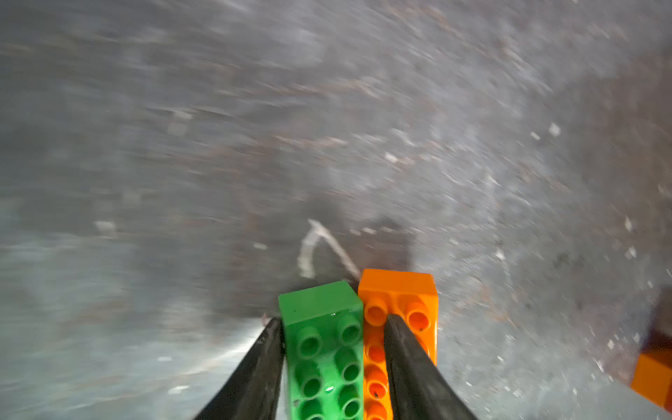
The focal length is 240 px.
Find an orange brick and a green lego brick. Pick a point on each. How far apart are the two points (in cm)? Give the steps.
Orange brick: pixel (402, 293), depth: about 8.9 cm
Green lego brick: pixel (323, 311), depth: about 8.5 cm
Gap in the image plane: about 3.0 cm
Depth gap = 8.9 - 8.5 = 0.4 cm
Straight-line distance = sqrt(gap in the image plane^2 + depth gap^2) = sqrt(3.0^2 + 0.4^2) = 3.0 cm
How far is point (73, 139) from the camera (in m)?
0.077
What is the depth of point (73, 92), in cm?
7.5
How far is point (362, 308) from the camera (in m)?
0.088
